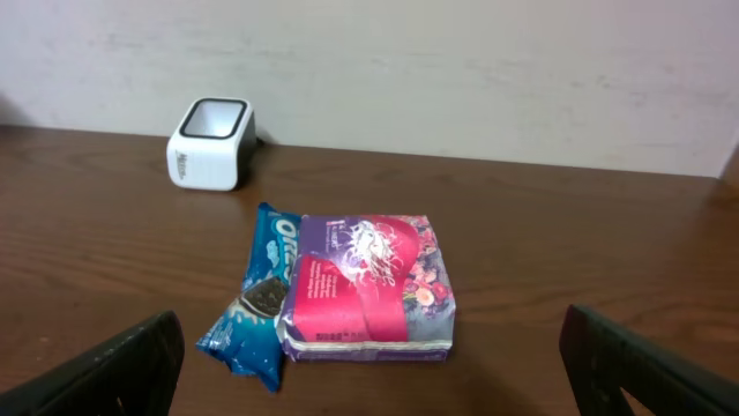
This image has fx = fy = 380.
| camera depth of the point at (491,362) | 0.28 m |
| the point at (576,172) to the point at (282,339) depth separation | 0.33 m |
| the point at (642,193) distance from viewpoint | 0.53 m |
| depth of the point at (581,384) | 0.09 m |
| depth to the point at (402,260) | 0.29 m |
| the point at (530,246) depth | 0.41 m |
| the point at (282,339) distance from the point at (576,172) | 0.53 m |
